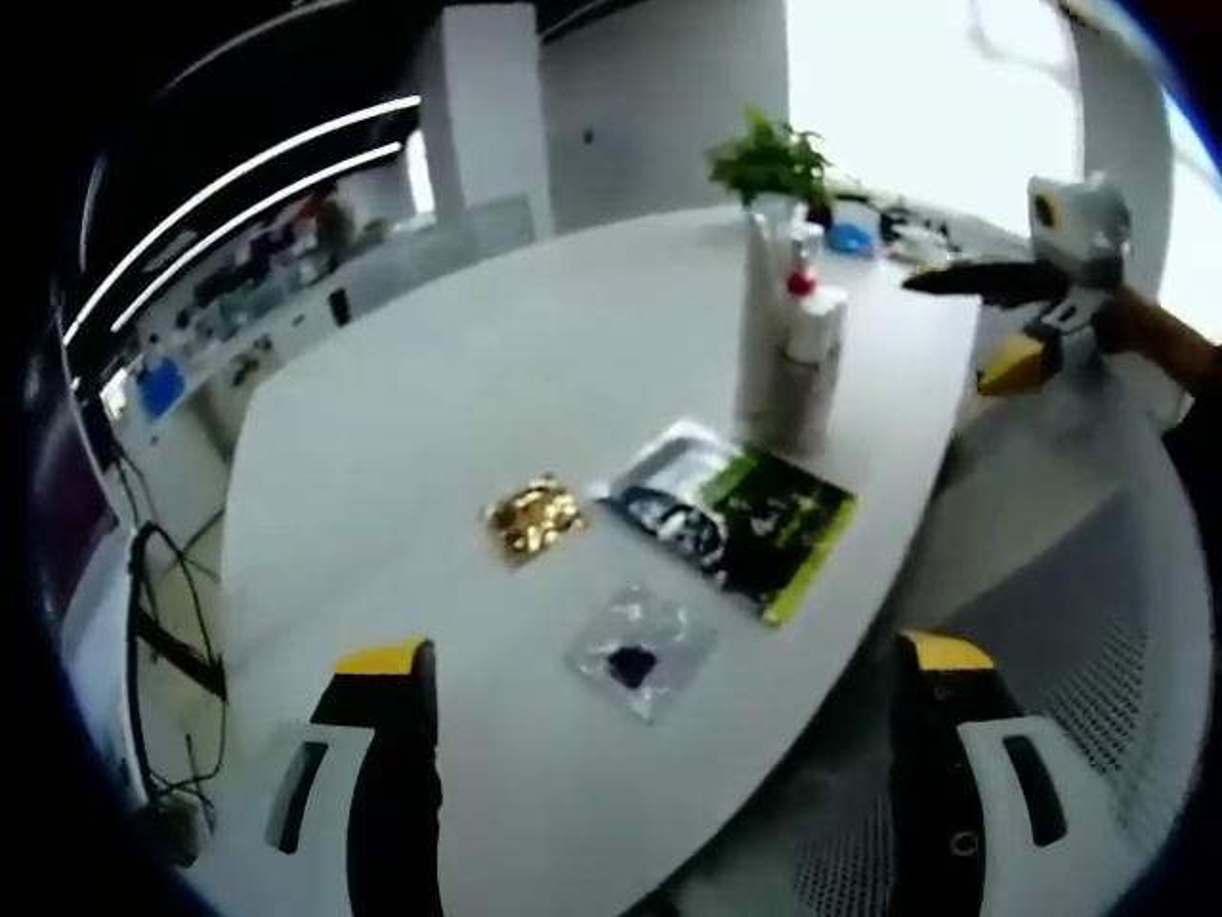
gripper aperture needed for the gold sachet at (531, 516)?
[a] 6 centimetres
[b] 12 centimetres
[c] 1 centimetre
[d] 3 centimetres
a
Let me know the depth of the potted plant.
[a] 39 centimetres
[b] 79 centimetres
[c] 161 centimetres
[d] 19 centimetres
b
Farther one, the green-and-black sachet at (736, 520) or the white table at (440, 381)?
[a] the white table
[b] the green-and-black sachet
a
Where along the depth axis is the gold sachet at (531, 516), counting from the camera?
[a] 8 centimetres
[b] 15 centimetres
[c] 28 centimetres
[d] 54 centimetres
c
